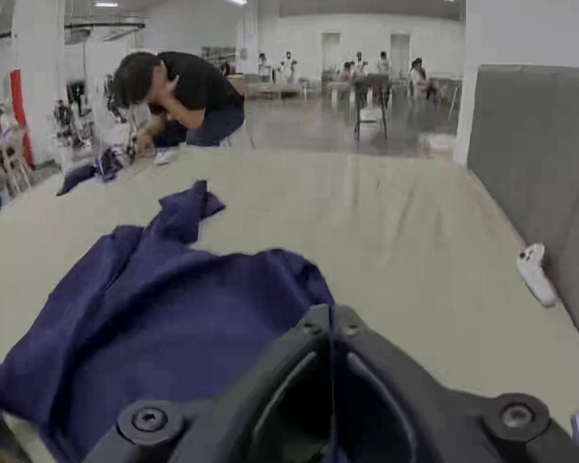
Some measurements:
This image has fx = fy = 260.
Q: Depth to the spot at 454,267, please.
A: 417 millimeters
Q: Which one is more in the foreground, the spot at 384,318 or the spot at 284,217?
A: the spot at 384,318
Q: How far does the camera sit from the spot at 153,286?
A: 387 millimeters
Q: How far back from the lens is the spot at 362,208?
A: 620 millimeters
